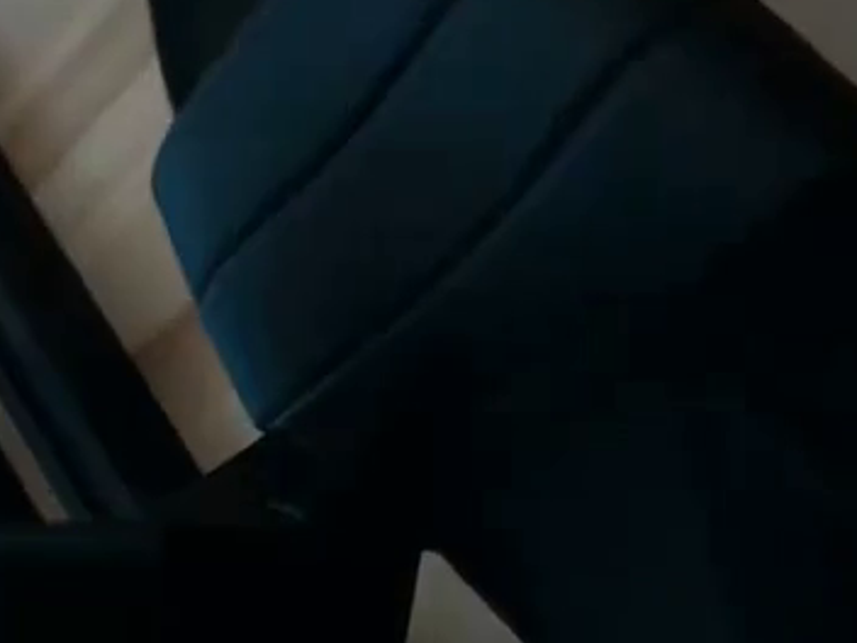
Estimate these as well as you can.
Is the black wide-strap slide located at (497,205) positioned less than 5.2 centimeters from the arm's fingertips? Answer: yes
